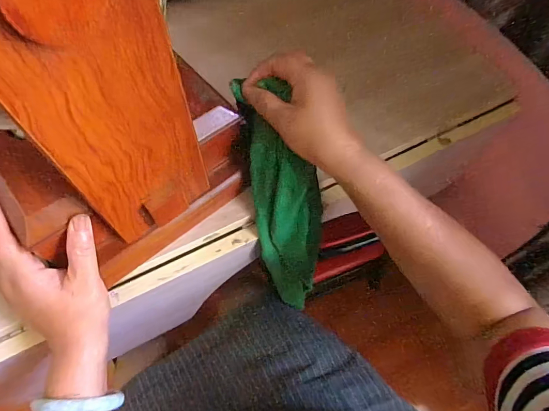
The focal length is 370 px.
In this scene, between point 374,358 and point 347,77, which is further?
point 374,358

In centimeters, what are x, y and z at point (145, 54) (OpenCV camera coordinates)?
(-8.2, -9.5, 23.2)

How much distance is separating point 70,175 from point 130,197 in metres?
0.07

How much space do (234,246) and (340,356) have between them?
26.1cm

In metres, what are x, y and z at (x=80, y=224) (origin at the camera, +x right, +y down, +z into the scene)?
(-0.164, 0.016, 0.309)

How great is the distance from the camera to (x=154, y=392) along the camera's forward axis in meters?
0.56

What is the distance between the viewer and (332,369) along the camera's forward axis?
0.53 metres

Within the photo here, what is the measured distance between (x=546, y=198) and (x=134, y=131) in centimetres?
59.0

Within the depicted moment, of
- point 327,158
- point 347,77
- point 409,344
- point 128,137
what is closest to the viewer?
point 128,137

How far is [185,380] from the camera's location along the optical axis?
565 millimetres

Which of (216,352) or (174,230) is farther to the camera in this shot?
(216,352)

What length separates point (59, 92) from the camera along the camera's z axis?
0.690ft

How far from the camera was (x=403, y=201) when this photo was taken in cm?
33.3

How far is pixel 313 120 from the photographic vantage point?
0.33 metres

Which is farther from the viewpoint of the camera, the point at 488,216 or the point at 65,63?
the point at 488,216

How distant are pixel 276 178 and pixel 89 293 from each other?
204 mm

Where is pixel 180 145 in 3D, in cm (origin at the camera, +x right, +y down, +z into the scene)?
(-8.2, -5.2, 31.6)

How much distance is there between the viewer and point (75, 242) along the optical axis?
30.9 cm

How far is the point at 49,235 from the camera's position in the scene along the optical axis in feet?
1.00

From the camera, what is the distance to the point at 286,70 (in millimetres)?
341

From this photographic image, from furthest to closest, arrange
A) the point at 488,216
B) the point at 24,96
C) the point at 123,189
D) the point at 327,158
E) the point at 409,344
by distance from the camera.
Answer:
the point at 409,344, the point at 488,216, the point at 327,158, the point at 123,189, the point at 24,96

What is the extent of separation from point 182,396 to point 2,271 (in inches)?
13.91

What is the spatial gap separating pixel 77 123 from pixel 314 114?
0.19 meters
